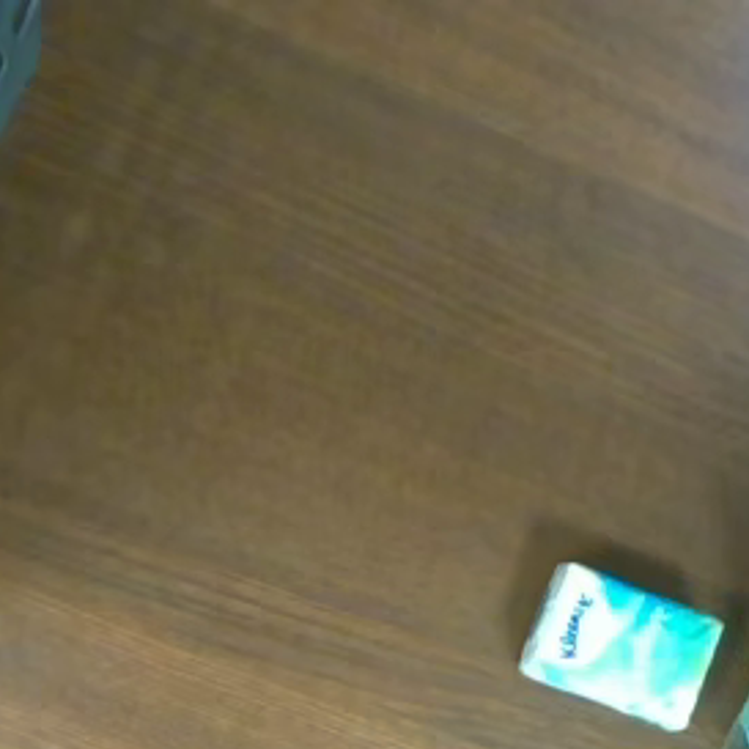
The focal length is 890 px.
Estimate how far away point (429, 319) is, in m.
0.419
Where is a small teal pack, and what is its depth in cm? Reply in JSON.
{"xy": [621, 646], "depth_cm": 38.4}
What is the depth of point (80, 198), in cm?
40.2
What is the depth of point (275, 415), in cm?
40.4
